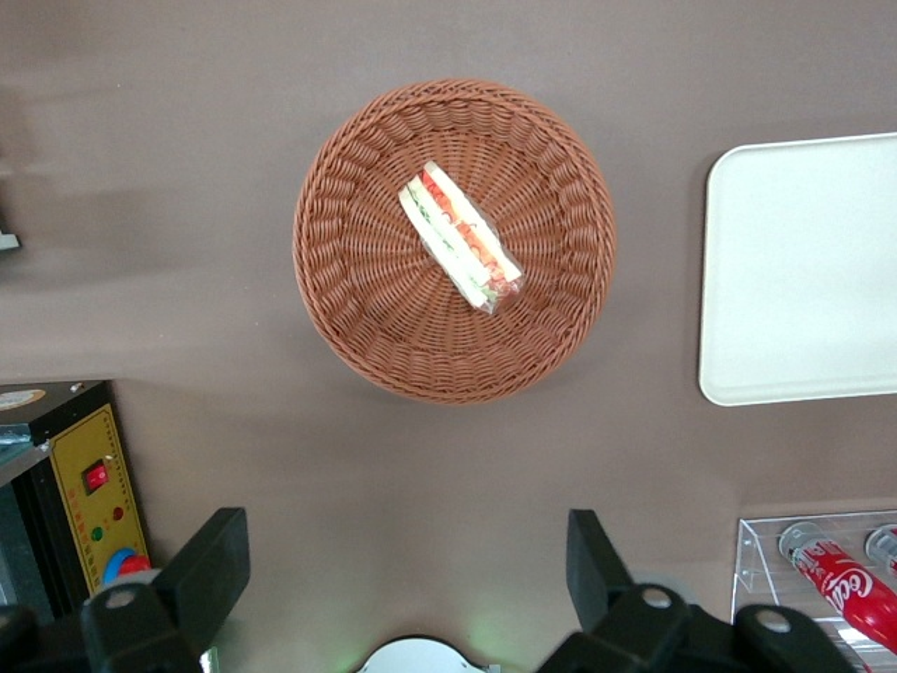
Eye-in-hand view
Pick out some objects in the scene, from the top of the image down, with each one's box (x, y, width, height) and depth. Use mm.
brown wicker basket: [293, 80, 322, 324], 540 mm
white rectangular tray: [699, 133, 198, 272], 553 mm
wrapped sandwich: [399, 161, 125, 153], 450 mm
black and yellow machine: [0, 381, 150, 242], 503 mm
red coca-cola bottle: [779, 522, 118, 131], 531 mm

